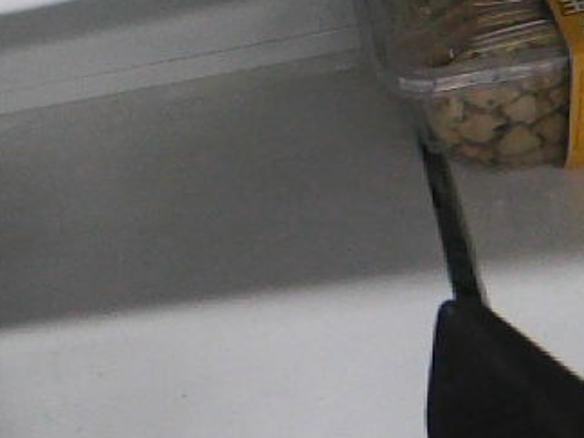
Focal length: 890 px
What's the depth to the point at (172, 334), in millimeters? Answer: 453
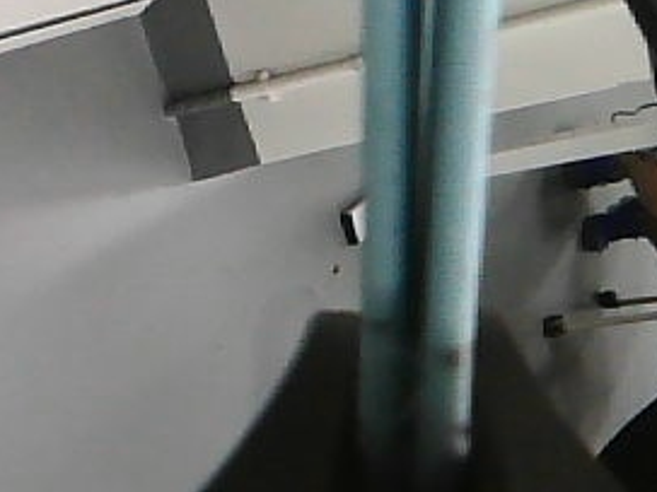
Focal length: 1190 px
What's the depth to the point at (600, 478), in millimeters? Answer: 85
